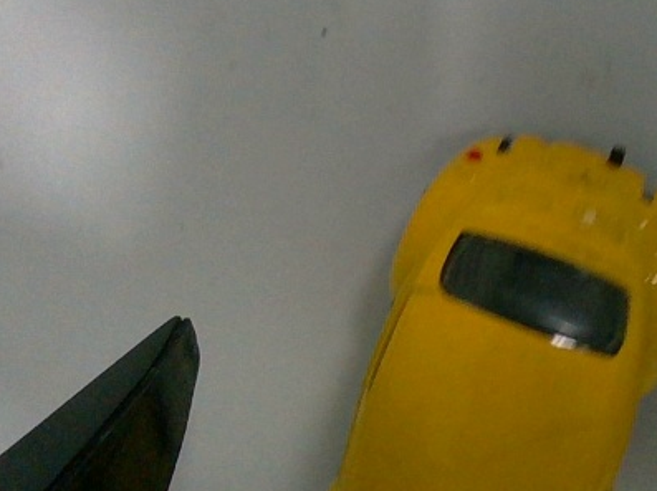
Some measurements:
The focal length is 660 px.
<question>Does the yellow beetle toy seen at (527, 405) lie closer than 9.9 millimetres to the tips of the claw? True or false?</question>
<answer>False.</answer>
